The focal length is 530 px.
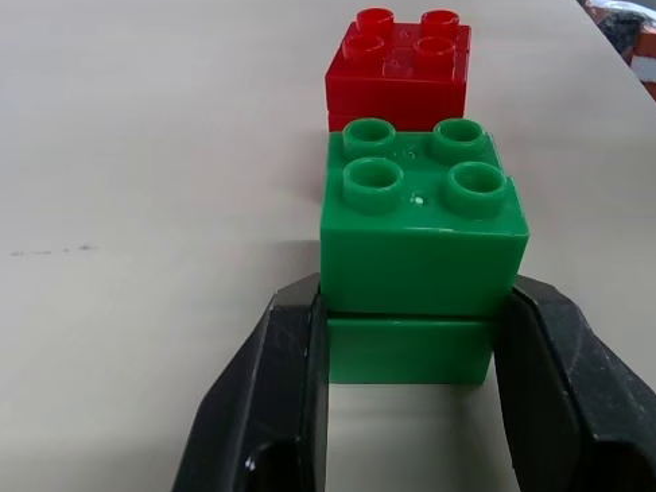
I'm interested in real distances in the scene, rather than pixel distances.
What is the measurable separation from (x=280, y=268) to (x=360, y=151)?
34 mm

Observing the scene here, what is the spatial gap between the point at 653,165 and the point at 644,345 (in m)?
0.075

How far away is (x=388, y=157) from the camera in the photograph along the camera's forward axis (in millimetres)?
101

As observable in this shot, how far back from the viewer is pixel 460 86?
0.425 feet

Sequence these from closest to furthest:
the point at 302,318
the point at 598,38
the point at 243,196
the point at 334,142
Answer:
1. the point at 302,318
2. the point at 334,142
3. the point at 243,196
4. the point at 598,38

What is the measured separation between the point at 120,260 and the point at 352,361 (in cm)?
6.2

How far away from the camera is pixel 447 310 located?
0.093 metres

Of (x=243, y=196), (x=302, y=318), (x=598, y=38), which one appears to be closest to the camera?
(x=302, y=318)

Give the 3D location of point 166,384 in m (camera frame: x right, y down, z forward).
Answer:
(-0.030, 0.026, 0.099)

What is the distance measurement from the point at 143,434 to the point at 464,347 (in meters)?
0.059

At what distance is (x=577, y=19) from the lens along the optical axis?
22.6 centimetres

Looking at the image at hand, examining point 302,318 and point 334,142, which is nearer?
point 302,318

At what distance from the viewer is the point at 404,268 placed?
87mm

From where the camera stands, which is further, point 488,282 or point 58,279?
point 58,279

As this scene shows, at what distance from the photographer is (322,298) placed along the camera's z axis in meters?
0.093

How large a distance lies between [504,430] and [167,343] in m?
0.065

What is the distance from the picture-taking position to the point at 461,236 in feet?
0.268

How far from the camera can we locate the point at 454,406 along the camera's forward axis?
0.298 ft

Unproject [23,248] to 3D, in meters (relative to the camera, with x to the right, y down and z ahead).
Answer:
(-0.073, 0.001, 0.131)

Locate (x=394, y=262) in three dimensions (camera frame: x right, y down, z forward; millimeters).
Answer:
(11, 3, 86)

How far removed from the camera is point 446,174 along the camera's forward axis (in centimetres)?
8.7

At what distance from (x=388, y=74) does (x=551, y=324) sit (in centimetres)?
8.1

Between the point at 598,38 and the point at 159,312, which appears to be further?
the point at 598,38
